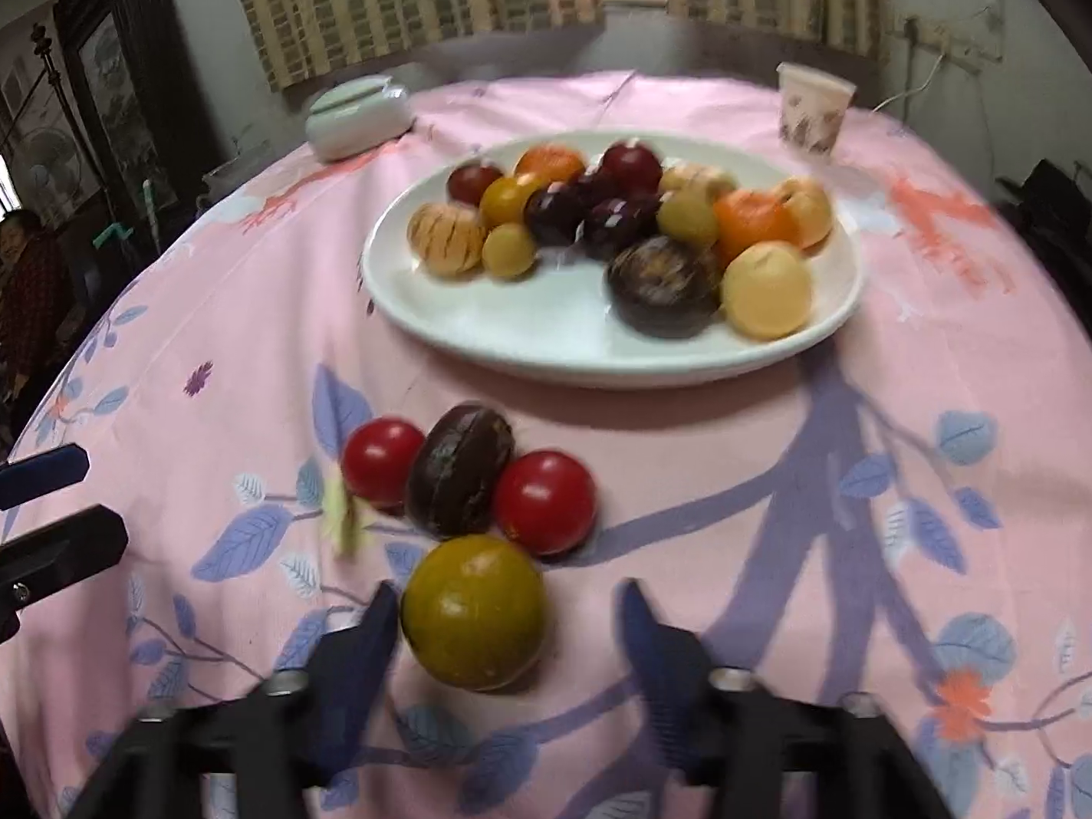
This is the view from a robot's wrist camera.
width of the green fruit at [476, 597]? 3.6 centimetres
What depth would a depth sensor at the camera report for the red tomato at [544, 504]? 13.0 centimetres
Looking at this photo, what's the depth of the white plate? 19.3 centimetres
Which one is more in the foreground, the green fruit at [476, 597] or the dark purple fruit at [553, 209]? the green fruit
